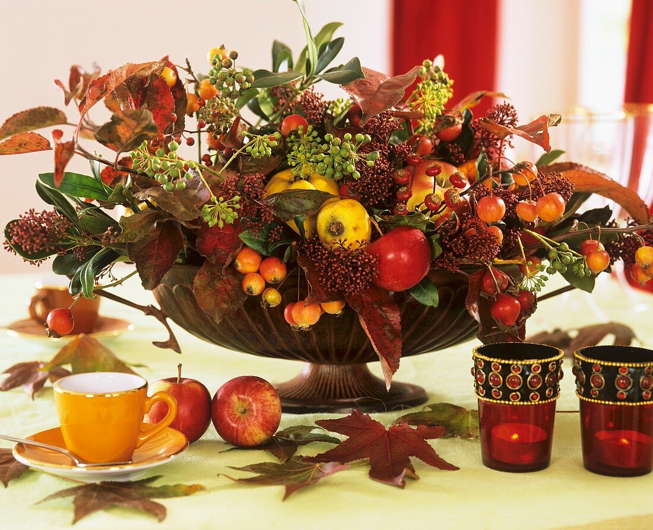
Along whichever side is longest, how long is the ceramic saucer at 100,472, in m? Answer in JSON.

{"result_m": 0.115}

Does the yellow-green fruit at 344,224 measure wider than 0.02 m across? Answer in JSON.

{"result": true}

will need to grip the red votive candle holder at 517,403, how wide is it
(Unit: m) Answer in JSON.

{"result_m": 0.052}

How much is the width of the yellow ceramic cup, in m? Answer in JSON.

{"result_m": 0.079}

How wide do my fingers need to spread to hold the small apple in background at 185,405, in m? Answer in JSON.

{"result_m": 0.051}

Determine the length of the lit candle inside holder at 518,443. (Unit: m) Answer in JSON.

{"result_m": 0.042}

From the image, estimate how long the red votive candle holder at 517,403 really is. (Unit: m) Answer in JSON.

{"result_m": 0.088}

